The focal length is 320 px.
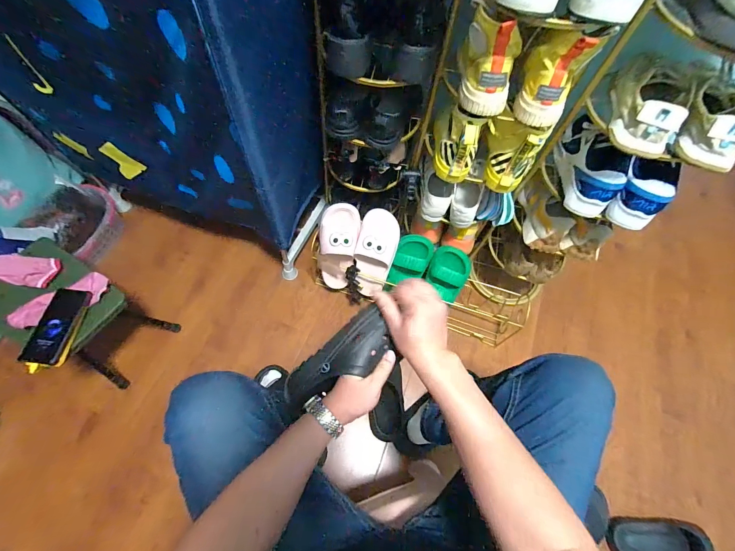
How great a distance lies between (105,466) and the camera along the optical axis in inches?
31.29

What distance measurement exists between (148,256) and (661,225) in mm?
1906

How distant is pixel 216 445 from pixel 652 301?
4.370 ft

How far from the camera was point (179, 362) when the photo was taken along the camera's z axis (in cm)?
91.4

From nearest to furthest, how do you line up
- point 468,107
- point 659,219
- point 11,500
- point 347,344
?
point 347,344, point 468,107, point 11,500, point 659,219

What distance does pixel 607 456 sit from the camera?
34.49 inches

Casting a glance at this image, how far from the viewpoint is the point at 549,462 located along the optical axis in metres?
0.46

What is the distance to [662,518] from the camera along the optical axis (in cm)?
76.9

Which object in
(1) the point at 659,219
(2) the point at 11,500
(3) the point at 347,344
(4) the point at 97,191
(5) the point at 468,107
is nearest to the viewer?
(3) the point at 347,344

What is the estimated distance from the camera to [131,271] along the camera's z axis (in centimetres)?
96.4

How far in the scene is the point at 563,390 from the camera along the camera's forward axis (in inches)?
19.06

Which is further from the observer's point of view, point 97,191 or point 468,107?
point 97,191

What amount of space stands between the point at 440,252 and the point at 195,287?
757mm

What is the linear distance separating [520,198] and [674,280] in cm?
75.7

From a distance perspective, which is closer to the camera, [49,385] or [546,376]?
[546,376]

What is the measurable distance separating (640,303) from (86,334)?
5.161 feet

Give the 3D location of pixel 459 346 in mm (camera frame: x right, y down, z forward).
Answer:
(281, 220, 980)

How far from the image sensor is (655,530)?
0.77m

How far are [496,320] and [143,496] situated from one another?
1062mm

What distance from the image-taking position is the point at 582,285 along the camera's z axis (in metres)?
1.09

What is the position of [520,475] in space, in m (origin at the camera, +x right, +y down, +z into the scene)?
(0.163, 0.214, 0.341)

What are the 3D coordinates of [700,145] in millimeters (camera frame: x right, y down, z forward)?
(510, -199, 490)

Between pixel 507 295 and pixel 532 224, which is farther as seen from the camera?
pixel 507 295
